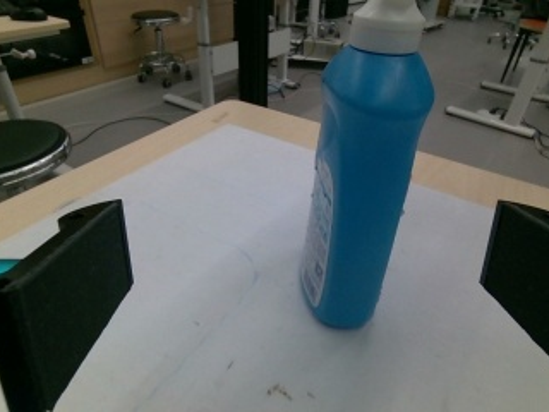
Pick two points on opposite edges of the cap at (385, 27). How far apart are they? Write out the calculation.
Real size ≈ 3.1 cm
Edges: (352, 27), (422, 27)
Size in the image = 422 - 352 = 70 px
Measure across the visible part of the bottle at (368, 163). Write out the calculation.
Real size ≈ 5.2 cm
Edges: (317, 157), (410, 168)
Size in the image = √((410 - 317)² + (168 - 157)²) = 94 px
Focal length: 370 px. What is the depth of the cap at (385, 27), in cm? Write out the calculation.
Distance = focal length × real size / size in the image = 370 × 3.1 / 70 = 16.4 cm
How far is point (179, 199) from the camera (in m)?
0.368
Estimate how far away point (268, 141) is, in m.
0.479
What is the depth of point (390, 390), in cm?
22.0
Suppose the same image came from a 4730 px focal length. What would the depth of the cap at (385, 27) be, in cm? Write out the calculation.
Distance = focal length × real size / size in the image = 4730 × 3.1 / 70 = 209.5 cm
